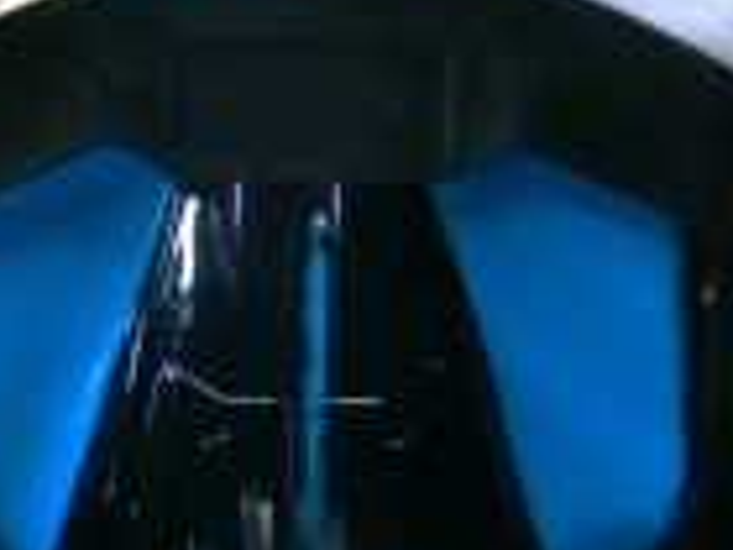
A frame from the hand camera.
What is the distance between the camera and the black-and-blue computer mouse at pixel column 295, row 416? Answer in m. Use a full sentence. The camera is separated from the black-and-blue computer mouse at pixel column 295, row 416 by 0.08 meters.
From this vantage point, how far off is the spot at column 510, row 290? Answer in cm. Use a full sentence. Looking through the camera, the spot at column 510, row 290 is about 8 centimeters away.
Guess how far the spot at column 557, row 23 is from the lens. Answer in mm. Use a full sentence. From the viewpoint of this photo, the spot at column 557, row 23 is 70 millimeters away.
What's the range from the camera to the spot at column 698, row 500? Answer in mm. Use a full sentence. Looking through the camera, the spot at column 698, row 500 is about 81 millimeters away.
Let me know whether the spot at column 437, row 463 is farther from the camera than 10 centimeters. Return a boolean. False
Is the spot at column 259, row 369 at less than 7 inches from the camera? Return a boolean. True
